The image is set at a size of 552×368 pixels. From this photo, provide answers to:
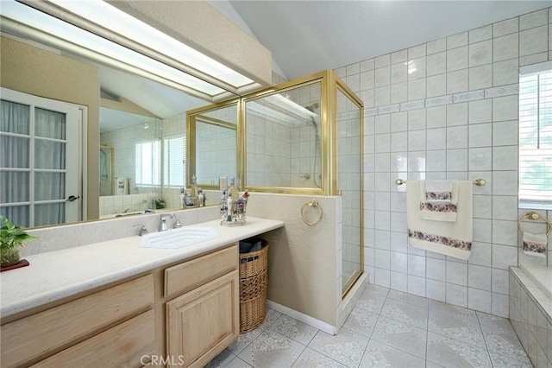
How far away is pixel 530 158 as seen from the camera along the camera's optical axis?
68.6 inches

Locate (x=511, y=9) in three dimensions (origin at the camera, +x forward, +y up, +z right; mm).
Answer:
(1726, 1335, 1812)

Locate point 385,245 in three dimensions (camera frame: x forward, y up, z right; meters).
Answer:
(2.33, -0.64, 1.13)

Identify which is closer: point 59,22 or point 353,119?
point 59,22

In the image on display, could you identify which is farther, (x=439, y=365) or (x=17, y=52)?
(x=439, y=365)

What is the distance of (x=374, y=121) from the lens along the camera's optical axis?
7.76 feet

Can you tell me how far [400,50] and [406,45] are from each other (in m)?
0.06

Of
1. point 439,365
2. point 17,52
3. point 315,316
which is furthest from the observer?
point 315,316

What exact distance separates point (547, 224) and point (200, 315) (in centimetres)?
249

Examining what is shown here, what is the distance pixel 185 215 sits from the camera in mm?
1726

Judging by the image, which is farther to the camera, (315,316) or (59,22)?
(315,316)

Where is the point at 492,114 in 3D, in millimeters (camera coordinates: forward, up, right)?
(1843, 569, 1772)

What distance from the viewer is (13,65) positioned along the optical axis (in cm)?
105

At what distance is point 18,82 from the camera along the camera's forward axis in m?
1.06

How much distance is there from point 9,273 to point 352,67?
297 centimetres

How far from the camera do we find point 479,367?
1.34 metres

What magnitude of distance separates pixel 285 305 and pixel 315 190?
1.00 metres

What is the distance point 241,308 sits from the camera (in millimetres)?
1637

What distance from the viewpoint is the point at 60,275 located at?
0.84m

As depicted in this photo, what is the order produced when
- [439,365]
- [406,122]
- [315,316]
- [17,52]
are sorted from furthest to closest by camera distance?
[406,122] > [315,316] > [439,365] > [17,52]

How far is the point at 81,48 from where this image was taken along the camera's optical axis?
128cm

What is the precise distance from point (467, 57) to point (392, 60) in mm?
606

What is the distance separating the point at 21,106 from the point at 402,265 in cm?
298
